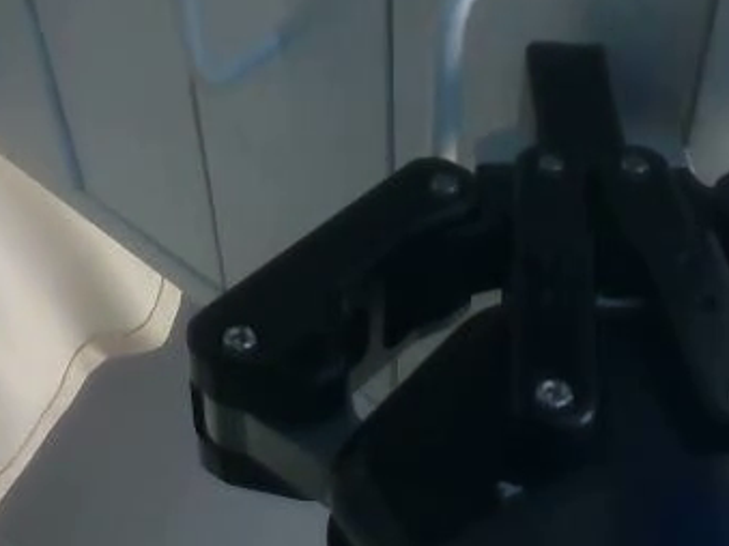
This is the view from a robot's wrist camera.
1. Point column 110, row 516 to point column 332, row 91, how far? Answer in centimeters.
roughly 114.7 cm
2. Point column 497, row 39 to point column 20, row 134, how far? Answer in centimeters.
roughly 28.0 cm
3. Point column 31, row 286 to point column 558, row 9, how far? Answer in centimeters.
roughly 43.0 cm
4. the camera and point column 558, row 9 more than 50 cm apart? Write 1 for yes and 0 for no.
0
